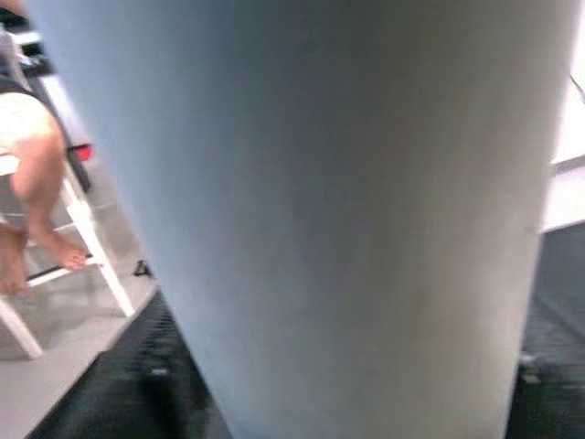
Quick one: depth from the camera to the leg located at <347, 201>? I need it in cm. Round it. Maybe 4 cm.
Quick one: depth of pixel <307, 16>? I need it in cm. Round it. Maybe 4 cm.
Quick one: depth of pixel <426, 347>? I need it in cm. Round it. Maybe 5 cm.
